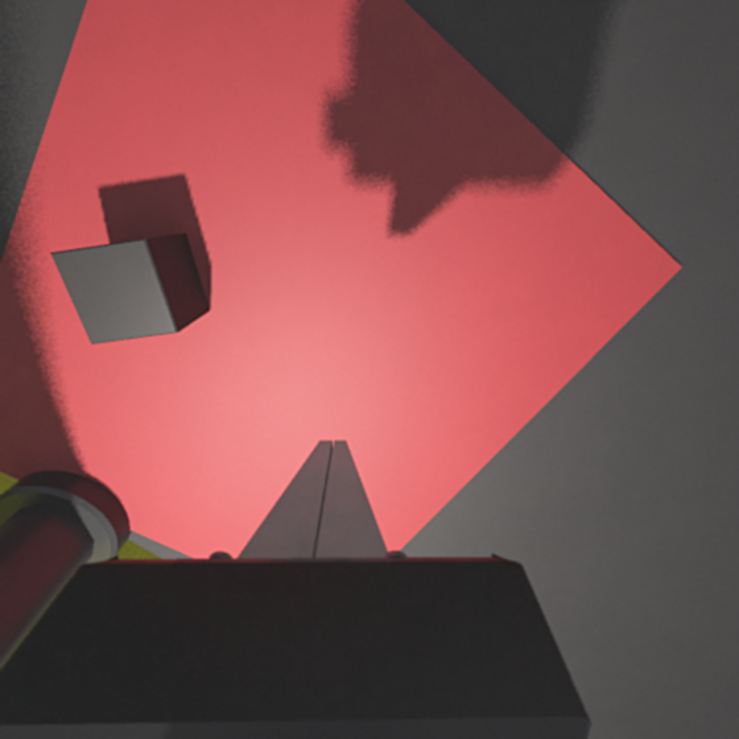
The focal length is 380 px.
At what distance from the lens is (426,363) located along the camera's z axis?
24.9 centimetres

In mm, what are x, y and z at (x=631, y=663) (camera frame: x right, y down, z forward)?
(264, 296, 384)

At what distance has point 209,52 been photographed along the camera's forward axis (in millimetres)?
184

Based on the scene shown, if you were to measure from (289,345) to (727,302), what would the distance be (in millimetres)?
277

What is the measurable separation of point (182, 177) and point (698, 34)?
26.9 cm

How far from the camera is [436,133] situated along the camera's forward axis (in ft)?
0.652

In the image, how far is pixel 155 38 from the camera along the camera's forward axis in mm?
182

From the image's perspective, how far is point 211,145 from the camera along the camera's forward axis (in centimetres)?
19.9

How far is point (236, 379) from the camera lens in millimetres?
252

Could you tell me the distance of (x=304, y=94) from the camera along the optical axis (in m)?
0.191

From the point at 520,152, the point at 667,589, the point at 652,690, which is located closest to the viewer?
the point at 520,152

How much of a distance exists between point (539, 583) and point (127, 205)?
1.370 ft

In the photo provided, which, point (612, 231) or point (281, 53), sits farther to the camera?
point (612, 231)

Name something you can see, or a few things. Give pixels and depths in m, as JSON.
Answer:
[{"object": "block", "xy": [133, 287], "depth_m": 0.182}]

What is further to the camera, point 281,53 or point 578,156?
point 578,156

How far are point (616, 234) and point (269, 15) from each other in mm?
213

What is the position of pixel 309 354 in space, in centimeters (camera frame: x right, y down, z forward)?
(-3.9, -1.0, 24.6)

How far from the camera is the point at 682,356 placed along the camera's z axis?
0.831 feet
